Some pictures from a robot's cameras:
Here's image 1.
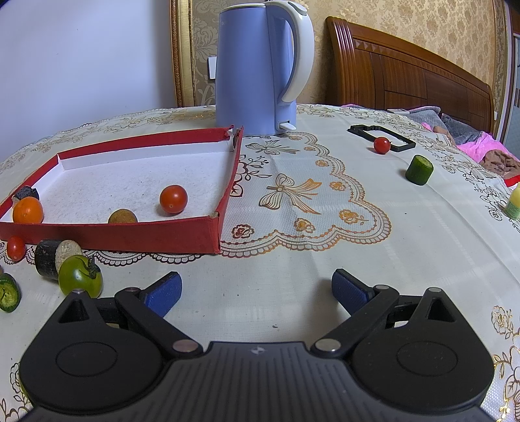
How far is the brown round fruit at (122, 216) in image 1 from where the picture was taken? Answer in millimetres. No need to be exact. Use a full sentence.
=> The z-distance from the camera to the brown round fruit at (122, 216) in image 1 is 181 millimetres.
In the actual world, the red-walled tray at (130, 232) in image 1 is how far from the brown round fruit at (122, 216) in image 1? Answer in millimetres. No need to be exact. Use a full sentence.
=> A string stretched from the red-walled tray at (130, 232) in image 1 to the brown round fruit at (122, 216) in image 1 would measure 32 millimetres.
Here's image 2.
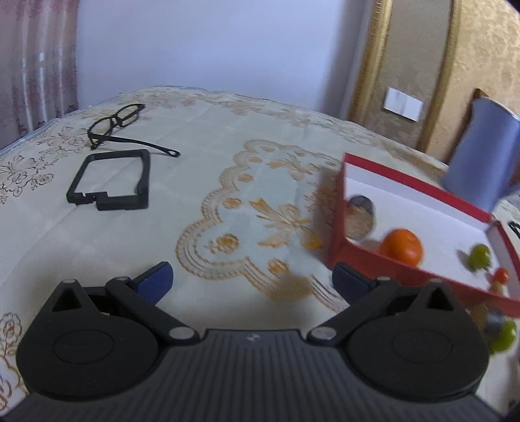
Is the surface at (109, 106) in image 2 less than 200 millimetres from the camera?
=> No.
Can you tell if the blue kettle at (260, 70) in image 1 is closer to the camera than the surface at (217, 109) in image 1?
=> Yes.
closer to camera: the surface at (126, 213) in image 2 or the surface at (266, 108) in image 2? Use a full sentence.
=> Between the surface at (126, 213) in image 2 and the surface at (266, 108) in image 2, the one that comes first in depth is the surface at (126, 213) in image 2.
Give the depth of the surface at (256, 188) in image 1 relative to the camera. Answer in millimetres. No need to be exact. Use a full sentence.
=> The depth of the surface at (256, 188) in image 1 is 252 millimetres.
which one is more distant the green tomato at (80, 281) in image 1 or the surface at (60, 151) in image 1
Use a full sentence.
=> Of the two, the green tomato at (80, 281) in image 1 and the surface at (60, 151) in image 1, the farther is the surface at (60, 151) in image 1.
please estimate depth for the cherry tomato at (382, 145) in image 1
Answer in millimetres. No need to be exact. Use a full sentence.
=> Seen from the camera, the cherry tomato at (382, 145) in image 1 lies at a depth of 331 millimetres.
